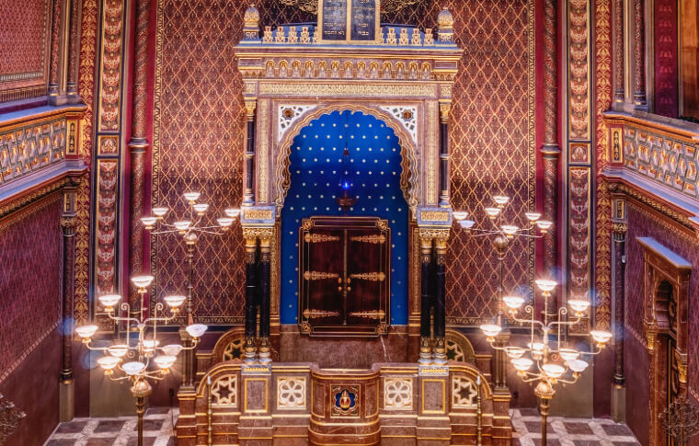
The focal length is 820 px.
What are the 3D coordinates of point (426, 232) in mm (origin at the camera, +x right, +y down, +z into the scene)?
(935, 112, 9969)

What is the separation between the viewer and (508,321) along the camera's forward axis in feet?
37.3

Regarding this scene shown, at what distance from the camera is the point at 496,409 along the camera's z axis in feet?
33.2

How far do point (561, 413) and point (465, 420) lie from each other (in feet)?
6.14

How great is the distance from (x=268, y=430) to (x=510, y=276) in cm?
396

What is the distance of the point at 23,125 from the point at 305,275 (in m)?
4.16

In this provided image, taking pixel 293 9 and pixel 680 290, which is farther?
pixel 293 9

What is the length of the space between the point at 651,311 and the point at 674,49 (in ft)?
11.1

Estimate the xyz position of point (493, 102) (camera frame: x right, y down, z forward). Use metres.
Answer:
(1.98, -1.66, 11.25)

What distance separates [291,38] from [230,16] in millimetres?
1726

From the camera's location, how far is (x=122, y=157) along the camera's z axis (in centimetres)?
1098

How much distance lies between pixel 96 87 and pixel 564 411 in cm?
766

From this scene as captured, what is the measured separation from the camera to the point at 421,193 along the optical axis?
393 inches

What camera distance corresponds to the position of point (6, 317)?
8.51 metres

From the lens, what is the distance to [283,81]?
389 inches

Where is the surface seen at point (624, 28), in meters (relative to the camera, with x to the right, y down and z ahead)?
(3.60, -2.53, 10.69)

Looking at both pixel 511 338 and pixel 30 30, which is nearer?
pixel 30 30

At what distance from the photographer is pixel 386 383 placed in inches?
394

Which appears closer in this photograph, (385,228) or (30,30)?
(30,30)

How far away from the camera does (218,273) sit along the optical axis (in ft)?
37.2

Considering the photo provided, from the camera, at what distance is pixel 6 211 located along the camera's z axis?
8211 millimetres
